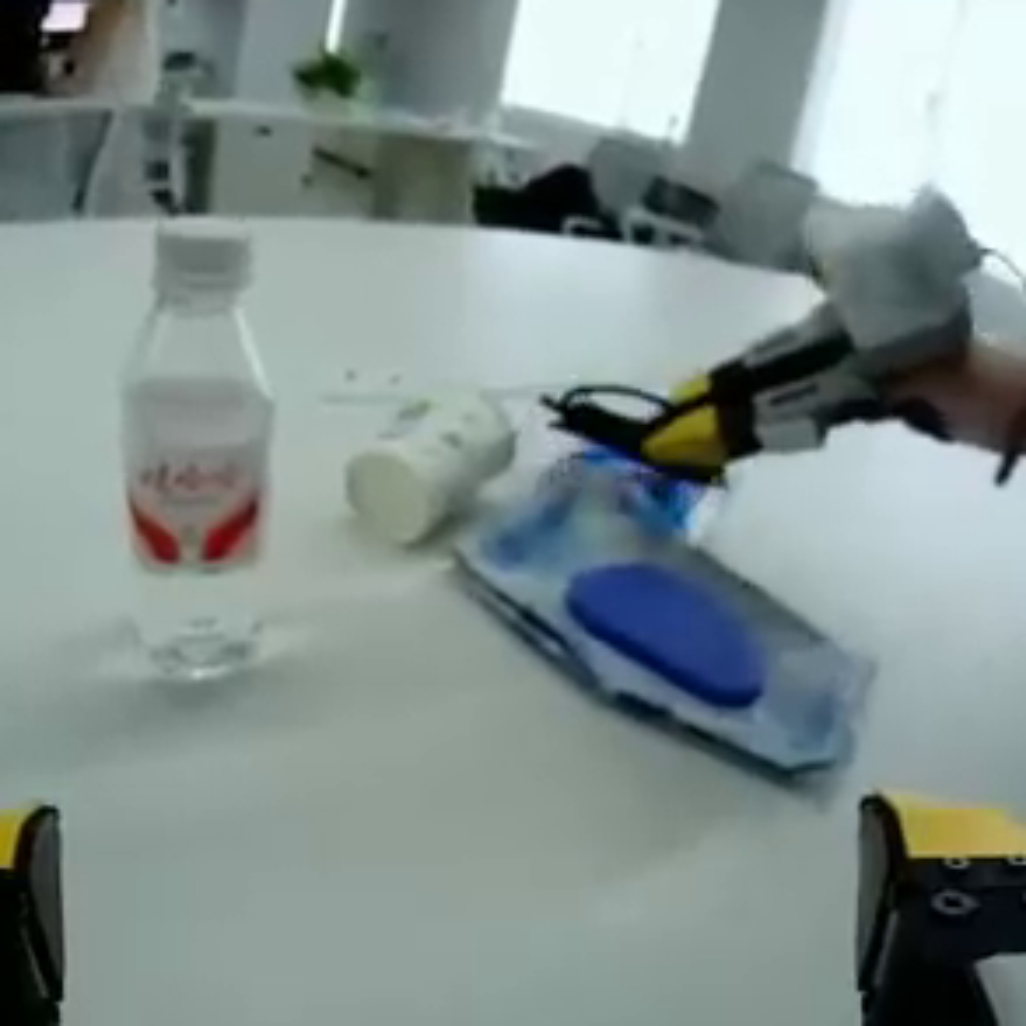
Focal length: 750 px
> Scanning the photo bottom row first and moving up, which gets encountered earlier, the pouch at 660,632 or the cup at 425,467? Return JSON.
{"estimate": "the pouch"}
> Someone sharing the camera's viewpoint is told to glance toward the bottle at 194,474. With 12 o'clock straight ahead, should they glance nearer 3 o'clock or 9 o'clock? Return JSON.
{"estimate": "9 o'clock"}
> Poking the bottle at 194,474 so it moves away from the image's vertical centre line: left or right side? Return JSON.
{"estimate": "right"}
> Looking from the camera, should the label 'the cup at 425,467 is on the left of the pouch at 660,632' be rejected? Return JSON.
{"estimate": "no"}
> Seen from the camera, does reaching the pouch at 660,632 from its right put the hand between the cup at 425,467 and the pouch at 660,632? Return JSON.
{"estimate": "no"}
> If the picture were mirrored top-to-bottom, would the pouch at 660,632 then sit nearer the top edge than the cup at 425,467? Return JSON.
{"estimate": "yes"}
